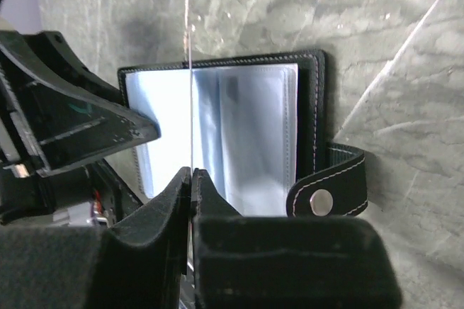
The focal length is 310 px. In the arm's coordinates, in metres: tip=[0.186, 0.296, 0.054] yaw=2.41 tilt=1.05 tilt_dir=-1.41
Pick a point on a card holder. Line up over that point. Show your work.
Card holder: pixel (283, 173)
Spot straight below the gripper: (255, 158)
Error right in the picture ~ 0.020 m
Error up in the picture ~ -0.002 m
Picture right, in the arm's axes = (cos(yaw), sin(yaw)) = (cos(2.41), sin(2.41)) = (-0.744, 0.668)
Picture up, in the arm's axes = (-sin(yaw), cos(yaw)) = (-0.668, -0.744)
Move = error right * picture right + error up * picture up = 0.020 * (-0.744, 0.668) + (-0.002) * (-0.668, -0.744) = (-0.014, 0.015) m
Goal = tip + move = (0.186, 0.296) + (-0.014, 0.015) = (0.172, 0.311) m
Length of the move = sqrt((-0.014)**2 + 0.015**2) = 0.021 m
Lined up before moving (within 0.02 m)? 0.021 >= 0.02, so no
